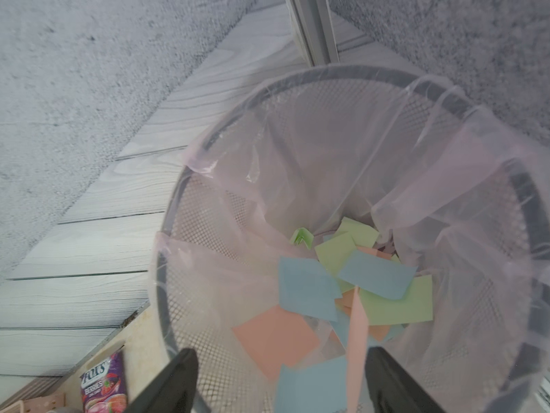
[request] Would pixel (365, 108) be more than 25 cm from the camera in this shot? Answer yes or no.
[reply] No
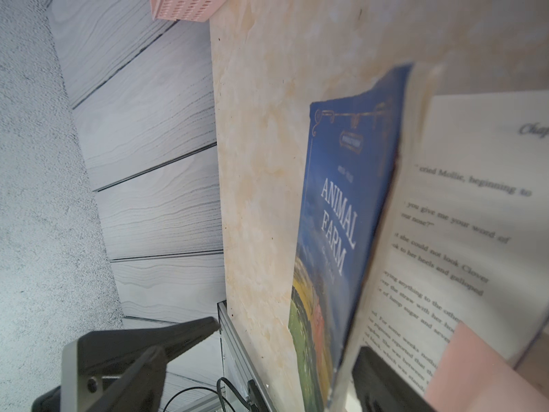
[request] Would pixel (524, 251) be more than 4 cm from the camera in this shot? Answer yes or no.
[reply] Yes
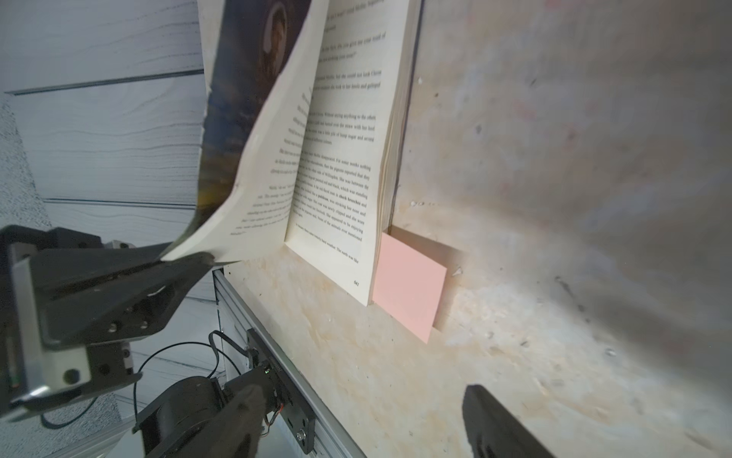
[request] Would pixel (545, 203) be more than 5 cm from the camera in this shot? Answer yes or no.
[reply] Yes
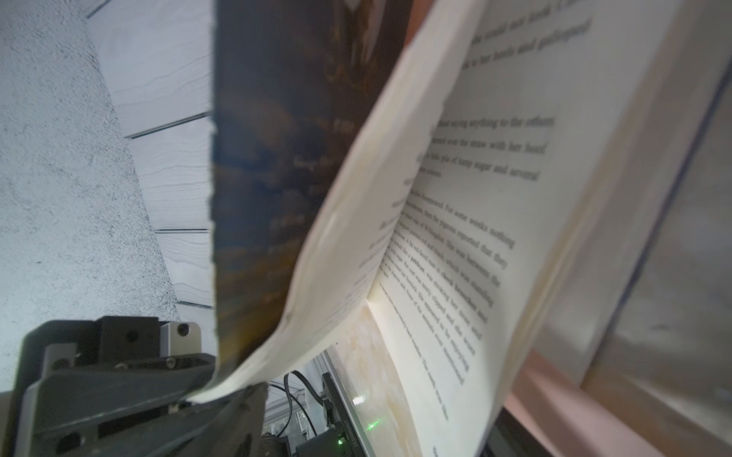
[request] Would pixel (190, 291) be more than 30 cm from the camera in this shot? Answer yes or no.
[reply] Yes
